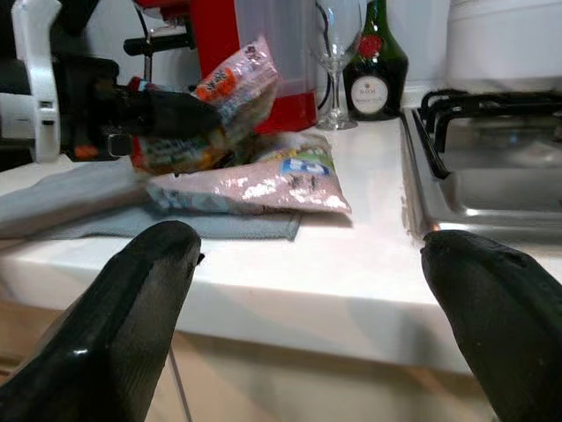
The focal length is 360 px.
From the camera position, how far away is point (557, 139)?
305mm

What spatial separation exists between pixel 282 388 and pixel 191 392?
7.0 cm

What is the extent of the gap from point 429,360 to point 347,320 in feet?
0.125

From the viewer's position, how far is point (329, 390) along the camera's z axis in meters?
0.194

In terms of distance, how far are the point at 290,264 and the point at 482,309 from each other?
0.106 m

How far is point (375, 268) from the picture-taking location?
162 millimetres

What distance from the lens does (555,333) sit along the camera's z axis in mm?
58

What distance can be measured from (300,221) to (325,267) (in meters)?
0.052

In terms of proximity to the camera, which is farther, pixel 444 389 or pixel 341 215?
pixel 341 215

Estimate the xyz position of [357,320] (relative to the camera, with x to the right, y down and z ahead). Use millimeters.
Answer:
(33, 48, 156)

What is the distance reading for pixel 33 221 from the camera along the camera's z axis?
254 mm

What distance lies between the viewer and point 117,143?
19.2cm

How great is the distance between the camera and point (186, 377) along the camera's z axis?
229 millimetres

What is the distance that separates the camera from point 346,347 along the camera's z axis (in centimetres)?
16.2

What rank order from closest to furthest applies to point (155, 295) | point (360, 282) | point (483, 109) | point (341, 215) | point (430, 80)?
point (155, 295), point (360, 282), point (341, 215), point (483, 109), point (430, 80)

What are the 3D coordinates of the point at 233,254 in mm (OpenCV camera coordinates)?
(-25, 23, 188)

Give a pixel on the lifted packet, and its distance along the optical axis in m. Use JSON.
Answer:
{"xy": [233, 87], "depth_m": 0.221}

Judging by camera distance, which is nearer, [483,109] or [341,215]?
[341,215]
